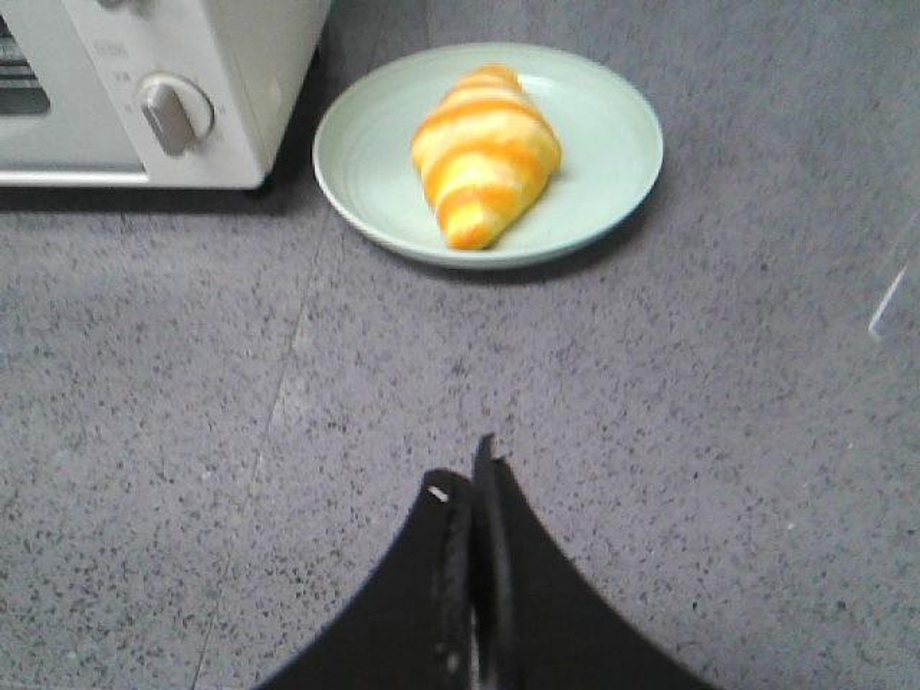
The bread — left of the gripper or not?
nope
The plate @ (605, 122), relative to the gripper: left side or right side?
right
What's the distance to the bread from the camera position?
36.8 centimeters
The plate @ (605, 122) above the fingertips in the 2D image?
yep
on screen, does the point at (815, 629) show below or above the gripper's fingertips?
below
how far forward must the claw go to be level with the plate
34.9 centimeters
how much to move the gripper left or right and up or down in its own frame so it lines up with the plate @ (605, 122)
8.5 centimeters to the right, 3.7 centimeters up
